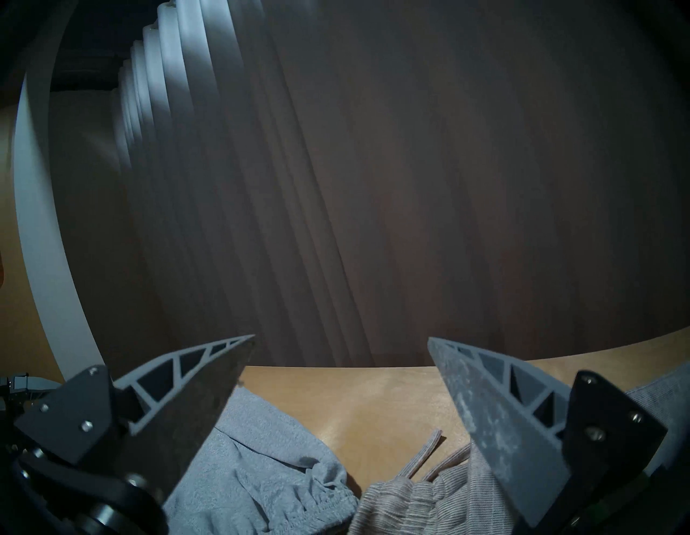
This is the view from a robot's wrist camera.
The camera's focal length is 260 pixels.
farther item, pixel (180, 195) vs pixel (433, 377):
pixel (180, 195)
farther item, pixel (501, 120) vs pixel (120, 349):
pixel (120, 349)
farther item, pixel (136, 43) vs pixel (294, 315):
pixel (136, 43)
estimated depth of pixel (523, 226):
65 centimeters
true distance pixel (120, 349) to pixel (523, 226):
243 centimeters
